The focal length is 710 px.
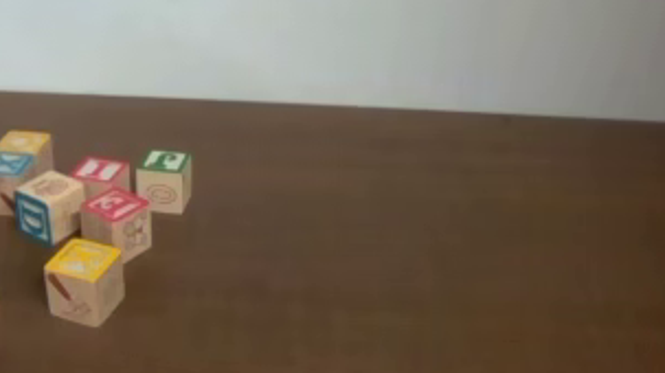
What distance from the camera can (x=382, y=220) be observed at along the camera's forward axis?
47.3 centimetres

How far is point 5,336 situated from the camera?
338 millimetres

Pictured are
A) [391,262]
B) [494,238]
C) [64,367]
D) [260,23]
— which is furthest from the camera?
[260,23]

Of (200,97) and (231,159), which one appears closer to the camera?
(231,159)

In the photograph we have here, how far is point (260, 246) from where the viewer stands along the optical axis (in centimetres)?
43.2

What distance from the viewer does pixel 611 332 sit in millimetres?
400

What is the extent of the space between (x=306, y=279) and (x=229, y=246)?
5.4 cm

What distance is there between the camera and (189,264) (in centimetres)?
40.8

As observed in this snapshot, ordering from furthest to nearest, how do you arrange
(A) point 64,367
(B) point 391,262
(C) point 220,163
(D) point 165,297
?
(C) point 220,163 → (B) point 391,262 → (D) point 165,297 → (A) point 64,367

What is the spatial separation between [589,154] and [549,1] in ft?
0.41

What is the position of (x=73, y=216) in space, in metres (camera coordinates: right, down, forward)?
(-0.157, 0.018, 0.415)

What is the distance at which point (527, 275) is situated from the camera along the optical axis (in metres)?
0.44

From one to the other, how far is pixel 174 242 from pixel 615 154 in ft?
1.18

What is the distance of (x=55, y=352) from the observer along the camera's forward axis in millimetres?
334

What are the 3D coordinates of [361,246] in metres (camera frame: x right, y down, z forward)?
(0.016, 0.037, 0.444)

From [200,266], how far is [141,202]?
51 mm

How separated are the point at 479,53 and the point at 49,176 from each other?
37.2cm

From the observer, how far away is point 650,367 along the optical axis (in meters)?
0.38

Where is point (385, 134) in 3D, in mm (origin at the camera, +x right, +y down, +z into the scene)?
(40, -41, 589)

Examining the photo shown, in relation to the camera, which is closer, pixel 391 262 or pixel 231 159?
pixel 391 262

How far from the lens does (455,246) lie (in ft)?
1.50

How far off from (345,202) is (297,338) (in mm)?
143

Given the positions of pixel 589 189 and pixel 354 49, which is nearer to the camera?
pixel 589 189
